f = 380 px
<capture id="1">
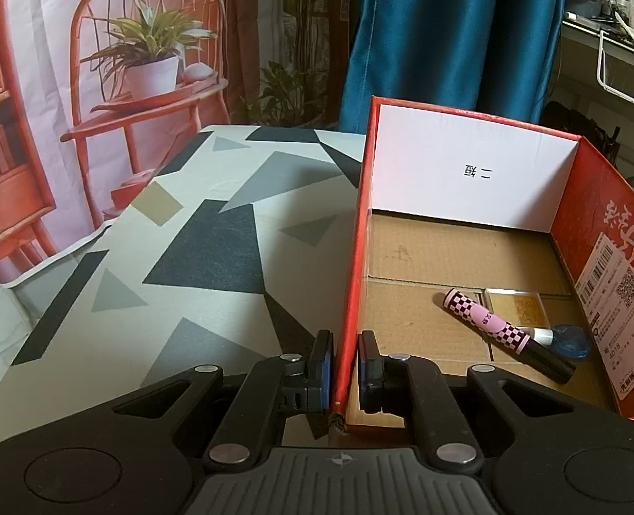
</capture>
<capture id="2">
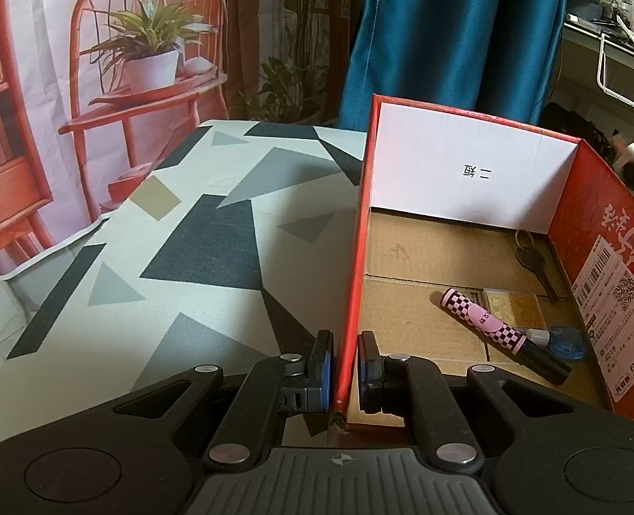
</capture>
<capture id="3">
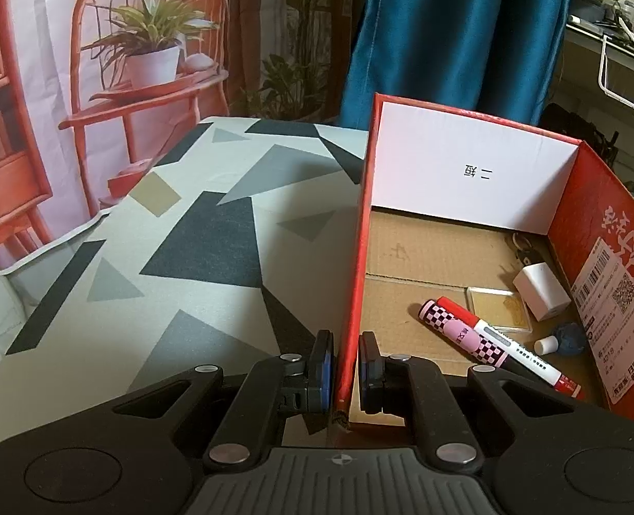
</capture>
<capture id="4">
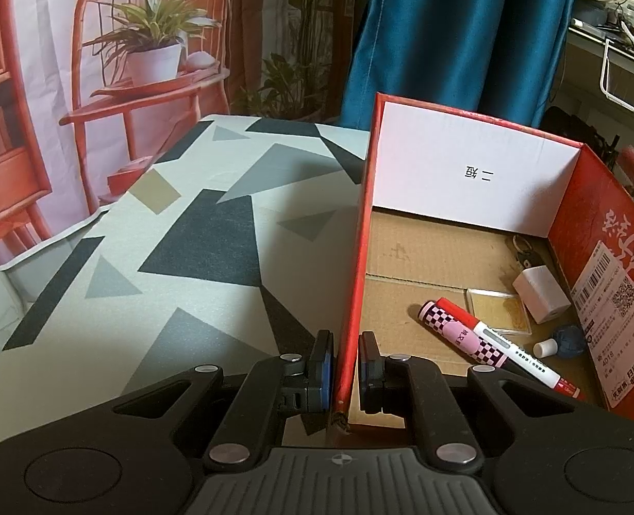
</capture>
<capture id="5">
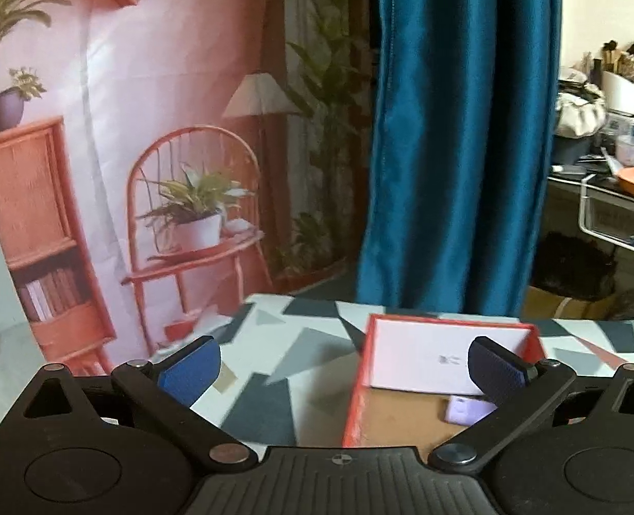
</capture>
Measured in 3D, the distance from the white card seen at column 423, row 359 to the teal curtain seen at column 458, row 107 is 0.385 m.
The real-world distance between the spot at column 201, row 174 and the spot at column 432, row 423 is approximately 0.842 m.
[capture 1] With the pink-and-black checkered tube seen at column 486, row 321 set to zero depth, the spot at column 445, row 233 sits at 0.102 m.
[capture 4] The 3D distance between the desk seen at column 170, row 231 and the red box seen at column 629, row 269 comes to 0.414 m.
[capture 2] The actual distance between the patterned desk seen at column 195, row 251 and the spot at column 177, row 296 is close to 0.057 m.
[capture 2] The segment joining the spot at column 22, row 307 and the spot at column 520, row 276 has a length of 1.054 m.
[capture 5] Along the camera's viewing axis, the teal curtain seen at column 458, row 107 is 0.538 m out.
